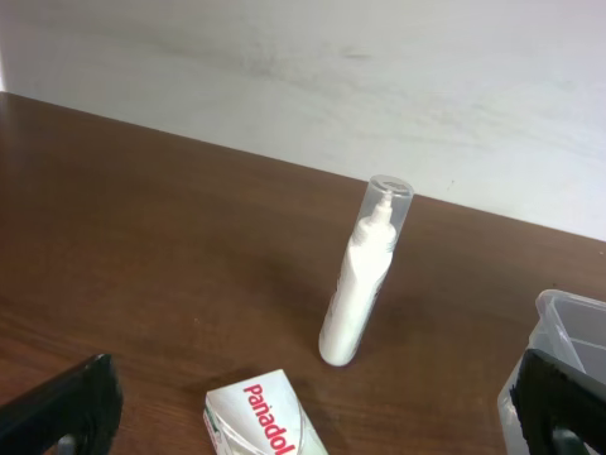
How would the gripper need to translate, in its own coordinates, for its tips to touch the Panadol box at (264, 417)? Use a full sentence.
From the current fingertip position, the Panadol box is reached by moving 3 cm left, 13 cm down and 9 cm forward.
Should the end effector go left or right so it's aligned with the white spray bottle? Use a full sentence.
The white spray bottle is positioned to the gripper's right.
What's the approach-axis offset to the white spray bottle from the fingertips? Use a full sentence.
Measured along the approach axis, the fingertips are short of the white spray bottle by 15 cm.
